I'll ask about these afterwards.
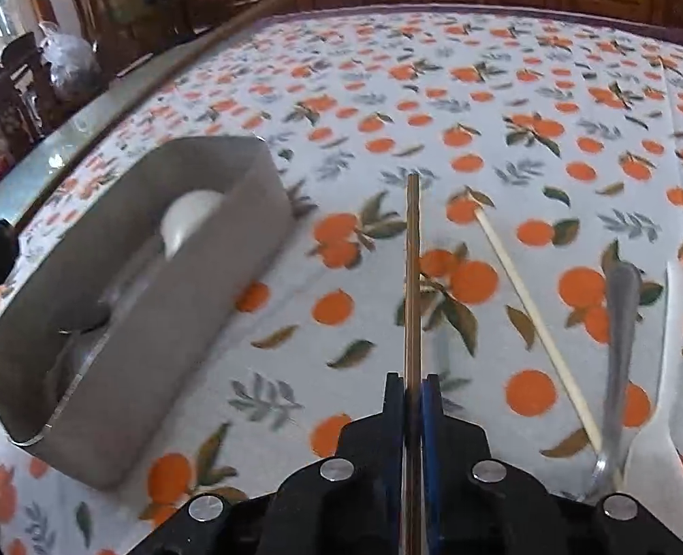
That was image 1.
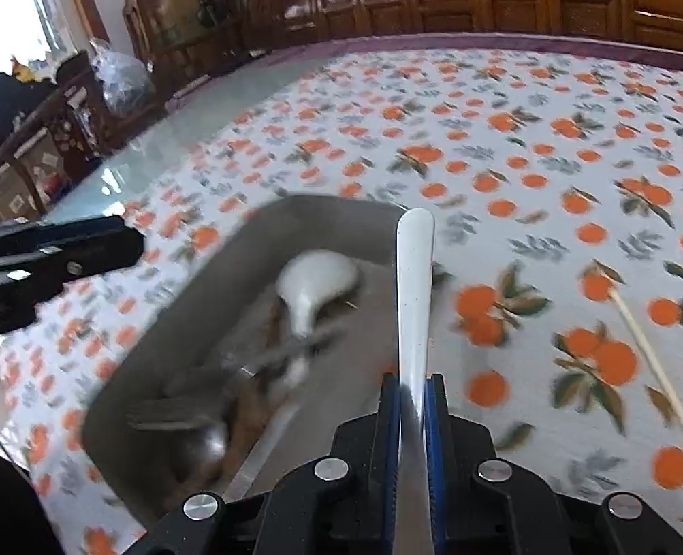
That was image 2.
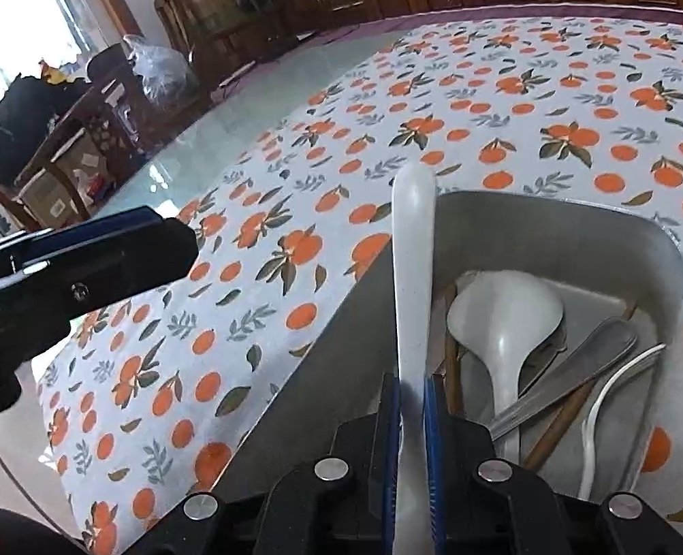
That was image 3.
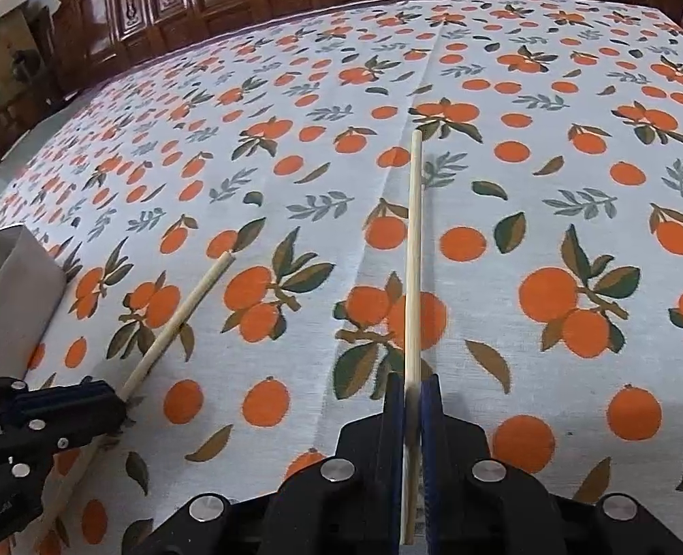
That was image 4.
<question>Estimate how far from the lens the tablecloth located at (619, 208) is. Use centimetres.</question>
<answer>16.8</answer>
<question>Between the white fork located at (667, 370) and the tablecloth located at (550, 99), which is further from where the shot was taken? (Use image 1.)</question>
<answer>tablecloth</answer>
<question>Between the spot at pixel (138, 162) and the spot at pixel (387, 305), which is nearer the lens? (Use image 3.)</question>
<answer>spot at pixel (387, 305)</answer>
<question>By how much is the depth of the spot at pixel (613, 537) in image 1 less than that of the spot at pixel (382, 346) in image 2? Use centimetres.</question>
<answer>15.4</answer>
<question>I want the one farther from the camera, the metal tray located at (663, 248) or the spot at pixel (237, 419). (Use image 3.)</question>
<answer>spot at pixel (237, 419)</answer>
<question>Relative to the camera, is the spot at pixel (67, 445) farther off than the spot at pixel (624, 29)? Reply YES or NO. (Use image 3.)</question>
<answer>NO.</answer>
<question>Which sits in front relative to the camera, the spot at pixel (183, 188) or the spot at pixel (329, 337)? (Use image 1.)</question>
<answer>spot at pixel (329, 337)</answer>
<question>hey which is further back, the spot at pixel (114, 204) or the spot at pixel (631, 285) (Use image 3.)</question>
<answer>spot at pixel (114, 204)</answer>
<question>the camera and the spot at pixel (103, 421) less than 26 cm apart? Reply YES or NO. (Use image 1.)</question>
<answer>YES.</answer>
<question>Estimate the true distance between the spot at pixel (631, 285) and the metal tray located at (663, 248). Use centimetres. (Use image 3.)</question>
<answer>3.3</answer>
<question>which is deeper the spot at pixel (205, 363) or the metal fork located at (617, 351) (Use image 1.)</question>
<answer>spot at pixel (205, 363)</answer>
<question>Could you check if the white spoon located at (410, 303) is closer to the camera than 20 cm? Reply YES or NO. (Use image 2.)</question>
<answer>YES.</answer>
